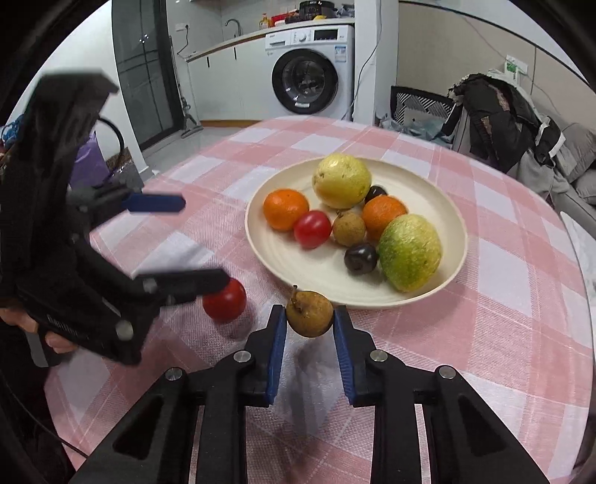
Q1. For this image, determine the depth of the surface at (342, 109).
A. 385.0 centimetres
B. 212.2 centimetres
C. 698.6 centimetres
D. 117.0 centimetres
A1. D. 117.0 centimetres

Q2. Give the depth of the surface at (355, 90) relative to the camera.
A. 106.7 centimetres
B. 168.9 centimetres
A2. A. 106.7 centimetres

Q3. depth from camera for the surface at (341, 402)
A. 11.5 centimetres
B. 2.8 centimetres
C. 5.7 centimetres
A3. A. 11.5 centimetres

Q4. What depth would a depth sensor at the camera report for the surface at (400, 72)?
A. 50.7 centimetres
B. 120.1 centimetres
C. 78.0 centimetres
A4. B. 120.1 centimetres

Q5. Is the gap between the camera and the surface at (350, 89) smaller than 40 centimetres?
A. Yes
B. No
A5. B. No

